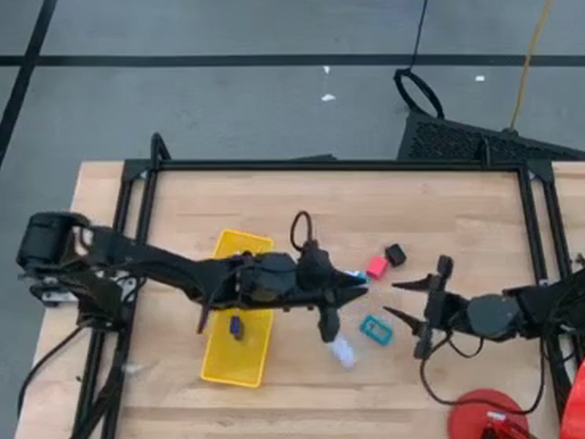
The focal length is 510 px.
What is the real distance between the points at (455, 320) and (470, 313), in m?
0.028
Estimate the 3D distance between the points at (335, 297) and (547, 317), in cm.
33.3
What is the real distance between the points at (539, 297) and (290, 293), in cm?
39.4
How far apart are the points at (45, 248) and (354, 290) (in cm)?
46.3
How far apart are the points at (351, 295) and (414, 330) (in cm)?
12.0
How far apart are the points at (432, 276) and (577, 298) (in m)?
0.227
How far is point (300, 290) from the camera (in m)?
0.799
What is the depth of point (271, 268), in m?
0.731
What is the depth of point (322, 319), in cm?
79.1
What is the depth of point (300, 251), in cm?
81.4
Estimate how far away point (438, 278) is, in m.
0.863
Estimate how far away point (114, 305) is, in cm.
92.1
